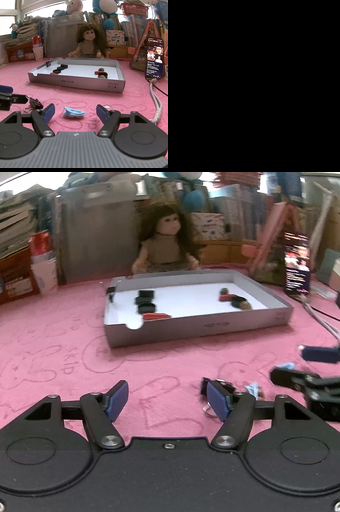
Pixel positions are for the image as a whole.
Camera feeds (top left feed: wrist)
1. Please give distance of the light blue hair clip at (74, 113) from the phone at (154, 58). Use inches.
Approx. 14.2 inches
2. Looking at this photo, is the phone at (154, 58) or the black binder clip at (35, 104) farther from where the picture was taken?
The phone
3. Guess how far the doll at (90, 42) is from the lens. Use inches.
Approx. 19.7 inches
